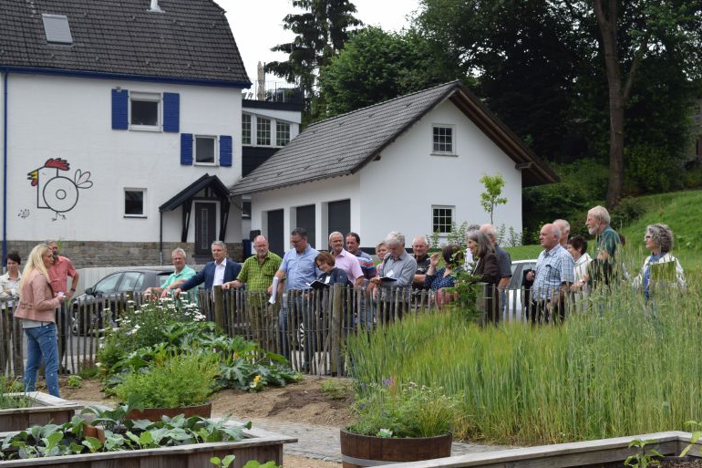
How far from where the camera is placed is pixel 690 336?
753 centimetres

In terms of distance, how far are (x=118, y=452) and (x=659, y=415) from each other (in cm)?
370

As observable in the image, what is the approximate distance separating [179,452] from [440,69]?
4371 centimetres

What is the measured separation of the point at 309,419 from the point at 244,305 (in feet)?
13.3

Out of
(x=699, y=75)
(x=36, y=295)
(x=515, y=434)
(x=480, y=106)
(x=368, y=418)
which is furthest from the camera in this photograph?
(x=699, y=75)

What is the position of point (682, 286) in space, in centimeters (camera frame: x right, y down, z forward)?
(236, 37, 771)

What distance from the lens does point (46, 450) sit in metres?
5.62

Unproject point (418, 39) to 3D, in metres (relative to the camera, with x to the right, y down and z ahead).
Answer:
(3.18, -9.09, 50.71)

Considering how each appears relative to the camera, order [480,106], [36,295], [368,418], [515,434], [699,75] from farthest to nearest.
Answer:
[699,75], [480,106], [36,295], [515,434], [368,418]

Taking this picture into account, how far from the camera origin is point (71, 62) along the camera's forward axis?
36.0 metres

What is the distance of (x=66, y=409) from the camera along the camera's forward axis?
284 inches

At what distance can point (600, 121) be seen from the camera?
45494 millimetres

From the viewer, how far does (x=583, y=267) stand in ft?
34.3

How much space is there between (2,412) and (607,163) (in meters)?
40.4

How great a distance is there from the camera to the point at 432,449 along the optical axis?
6.34 meters

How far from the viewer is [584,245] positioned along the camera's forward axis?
11292 mm

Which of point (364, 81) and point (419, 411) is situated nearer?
point (419, 411)

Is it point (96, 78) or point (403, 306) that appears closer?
point (403, 306)

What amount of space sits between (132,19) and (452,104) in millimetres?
12593

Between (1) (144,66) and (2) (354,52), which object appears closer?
(1) (144,66)

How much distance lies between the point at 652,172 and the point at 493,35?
33.9 feet

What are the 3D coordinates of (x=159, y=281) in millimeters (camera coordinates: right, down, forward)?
(-3805, 940, 21473)

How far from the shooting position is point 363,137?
3398cm
